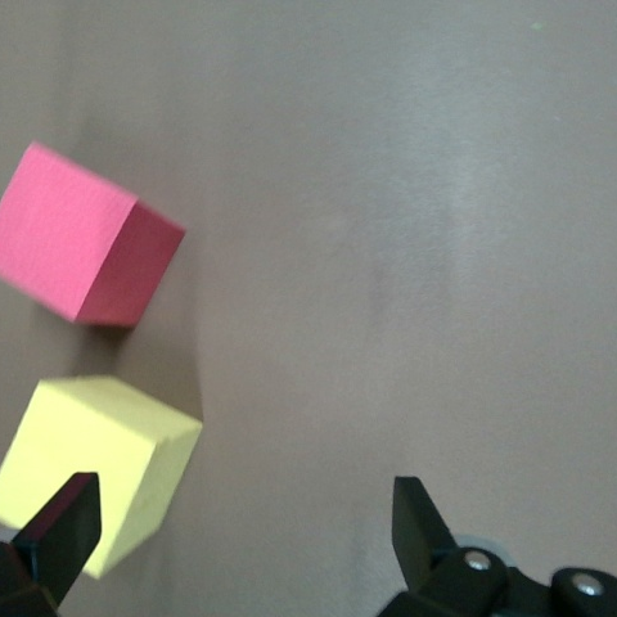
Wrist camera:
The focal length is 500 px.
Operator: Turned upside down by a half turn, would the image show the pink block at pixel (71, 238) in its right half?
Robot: yes
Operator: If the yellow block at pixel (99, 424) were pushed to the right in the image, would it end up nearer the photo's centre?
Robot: yes
